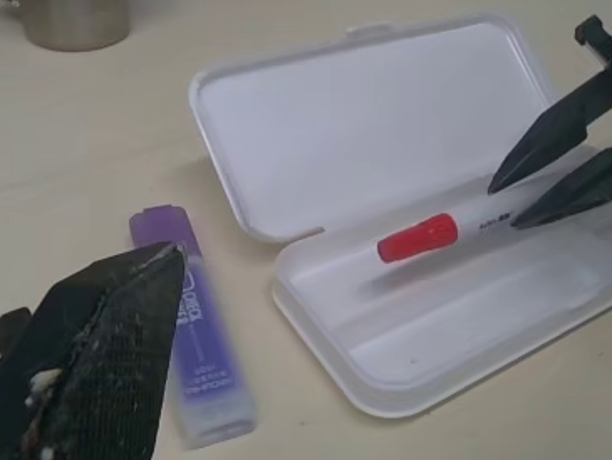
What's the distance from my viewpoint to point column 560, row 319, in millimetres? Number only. 273
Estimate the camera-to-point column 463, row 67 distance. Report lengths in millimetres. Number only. 352
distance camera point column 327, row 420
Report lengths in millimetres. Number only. 240
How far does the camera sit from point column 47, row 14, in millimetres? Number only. 443
